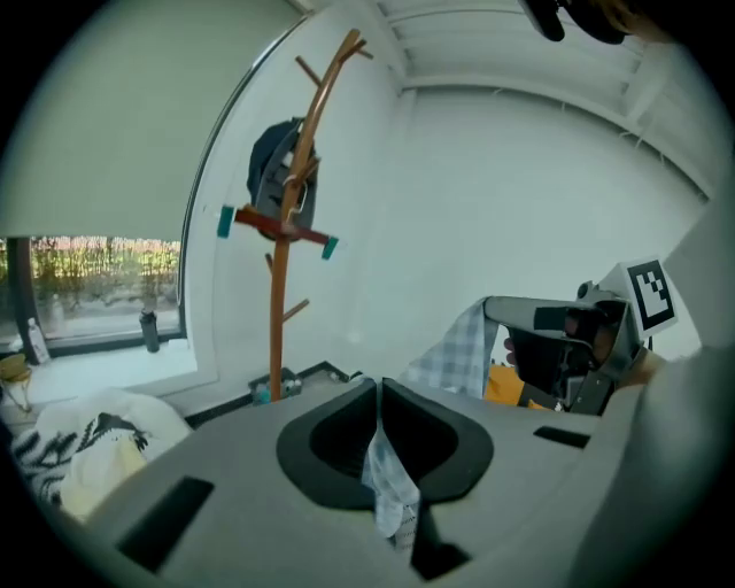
camera to the spot at pixel column 449, row 314 distance pls

40.7 inches

What's the distance to the spot at pixel column 326, row 319 from the camera position?

49.4 inches

In three-dimensional space, how far apart are the spot at pixel column 401, row 170 and the spot at pixel column 263, row 190?

46.4 inches

What's the depth of the spot at pixel column 401, row 170 in this frame?

44.4 inches

